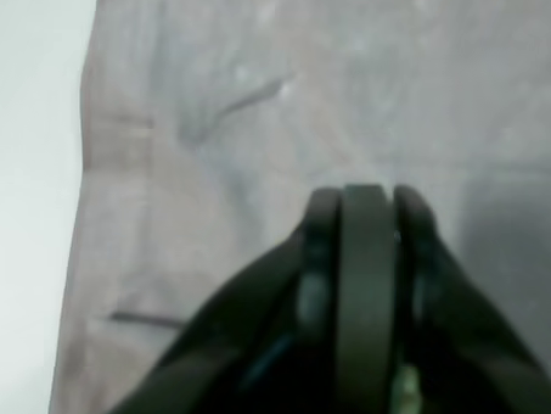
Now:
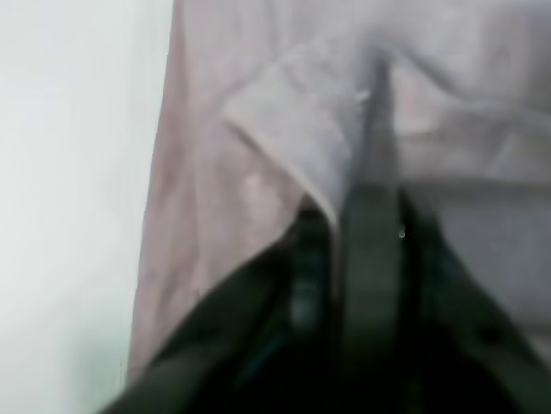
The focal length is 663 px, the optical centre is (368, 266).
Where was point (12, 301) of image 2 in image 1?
out of view
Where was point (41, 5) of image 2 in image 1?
out of view
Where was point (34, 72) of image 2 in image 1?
out of view
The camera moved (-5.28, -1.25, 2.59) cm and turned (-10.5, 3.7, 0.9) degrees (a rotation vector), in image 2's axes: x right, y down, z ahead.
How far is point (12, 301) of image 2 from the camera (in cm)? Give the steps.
In image 1: out of view, so can't triangulate
Estimated depth ≈ 14.1 cm
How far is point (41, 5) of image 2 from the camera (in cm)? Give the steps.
In image 1: out of view, so can't triangulate
Estimated depth ≈ 13.1 cm
